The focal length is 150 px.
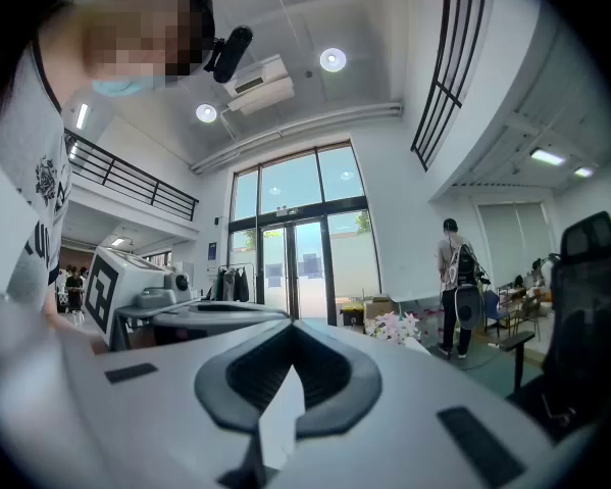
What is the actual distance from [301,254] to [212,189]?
10.521 feet

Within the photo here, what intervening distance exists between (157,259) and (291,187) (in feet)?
17.871

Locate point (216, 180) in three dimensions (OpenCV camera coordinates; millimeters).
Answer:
(-2558, -1893, 3909)

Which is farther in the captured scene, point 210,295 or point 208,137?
point 208,137

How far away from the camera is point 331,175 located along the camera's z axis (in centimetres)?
336.6

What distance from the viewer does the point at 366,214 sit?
3.014m

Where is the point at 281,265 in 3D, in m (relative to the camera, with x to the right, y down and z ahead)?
(-0.523, 0.459, 3.243)

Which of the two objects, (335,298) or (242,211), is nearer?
(335,298)

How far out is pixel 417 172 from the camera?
2.564 metres

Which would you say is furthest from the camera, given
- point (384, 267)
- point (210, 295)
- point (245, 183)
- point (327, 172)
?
point (245, 183)

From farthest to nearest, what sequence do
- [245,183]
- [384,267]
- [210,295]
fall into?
[245,183] > [210,295] > [384,267]

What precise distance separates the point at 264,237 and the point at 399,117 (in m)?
4.407

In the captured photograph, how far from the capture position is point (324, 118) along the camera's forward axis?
3.041 m

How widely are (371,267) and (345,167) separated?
2.288 metres

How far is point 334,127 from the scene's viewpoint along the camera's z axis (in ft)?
10.705

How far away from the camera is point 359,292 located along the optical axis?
2738mm

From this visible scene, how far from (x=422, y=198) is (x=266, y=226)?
10.722ft

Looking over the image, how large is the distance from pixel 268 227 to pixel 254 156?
6.669 feet

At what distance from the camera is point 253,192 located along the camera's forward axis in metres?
3.812

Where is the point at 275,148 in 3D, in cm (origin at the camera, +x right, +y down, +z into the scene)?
(-73.5, -247.6, 356.7)

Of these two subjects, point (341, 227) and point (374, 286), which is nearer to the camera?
point (374, 286)

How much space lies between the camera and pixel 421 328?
5.134 ft

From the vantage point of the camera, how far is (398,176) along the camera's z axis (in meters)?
2.682
